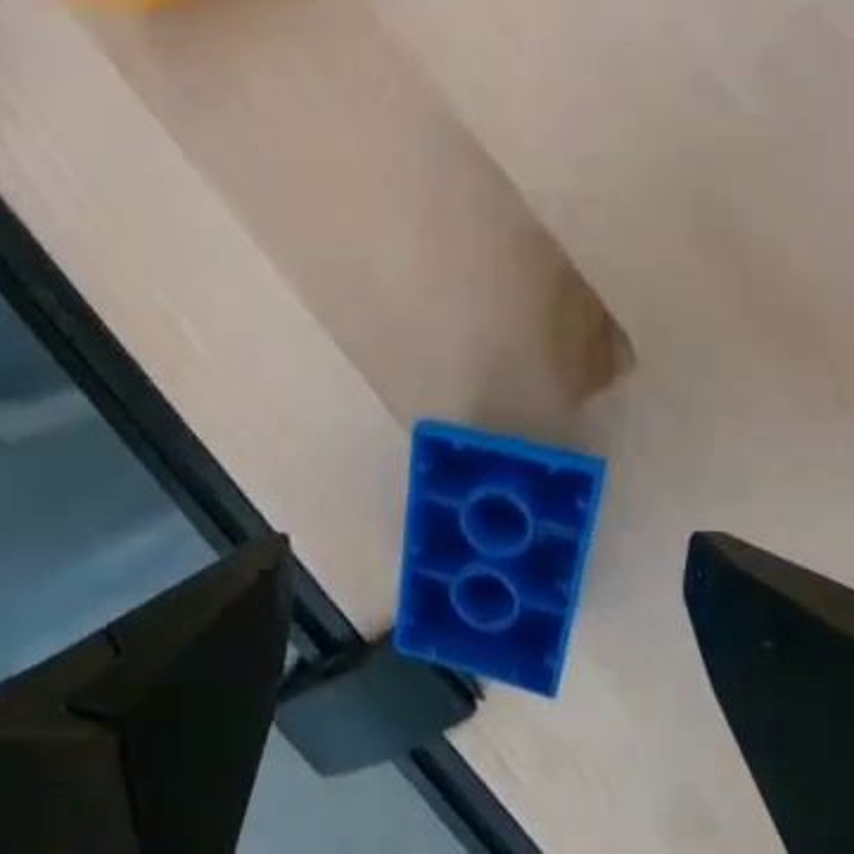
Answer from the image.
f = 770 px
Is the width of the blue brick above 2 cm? yes
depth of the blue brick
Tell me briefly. Roughly 13.0 cm from the viewpoint.
